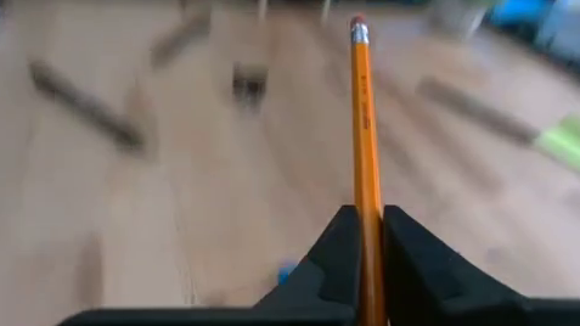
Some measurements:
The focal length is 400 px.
Question: distance from the spot at pixel 90,220 to the pencil at 360,117?
[A] 32cm
[B] 19cm
Answer: [B] 19cm

Question: For this photo, is the pencil at 360,117 or the spot at pixel 203,71 closer to the camera?
[A] the spot at pixel 203,71
[B] the pencil at 360,117
Answer: [B] the pencil at 360,117

Question: I'd like the distance from the camera to the spot at pixel 23,18.
[A] 28cm
[B] 43cm
[C] 18cm
[D] 11cm
Answer: [B] 43cm

Question: From the camera, how far is the spot at pixel 141,74?
[A] 61cm
[B] 38cm
Answer: [B] 38cm

Question: Which would the camera see as farther away: the spot at pixel 204,96 or the spot at pixel 197,279?
[A] the spot at pixel 197,279
[B] the spot at pixel 204,96
Answer: [B] the spot at pixel 204,96

Question: between the spot at pixel 90,220 and the spot at pixel 162,135 which is further from camera
[A] the spot at pixel 90,220
[B] the spot at pixel 162,135
Answer: [B] the spot at pixel 162,135

Question: So how far is the spot at pixel 197,279 from the spot at pixel 162,135?
[A] 13cm
[B] 9cm
[C] 6cm
Answer: [A] 13cm

